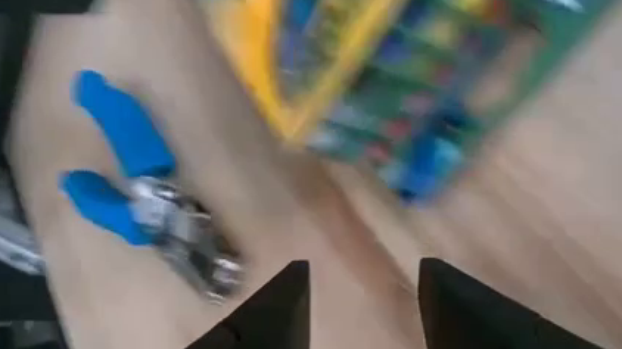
Q1. Depth to the yellow-and-green crayon box @ (413, 39), please. Use centimeters. No need to be exact.
A1. 10cm

Q2. Tell me the distance from the camera to the wooden table @ (612, 224). Use centimeters. No need to be exact.
A2. 9cm

Q3. how far away is the surface at (246, 75) from the camera in this shot
Use centimeters. No need to be exact.
A3. 12cm

Q4. What is the depth value of the surface at (413, 317)? Use centimeters. No need to be exact.
A4. 12cm

Q5. How far does the surface at (416, 5) lie from the point of view of this shot? Use centimeters. No need to be exact.
A5. 9cm

Q6. Depth to the surface at (111, 159), please. Use centimeters. No need to be exact.
A6. 25cm

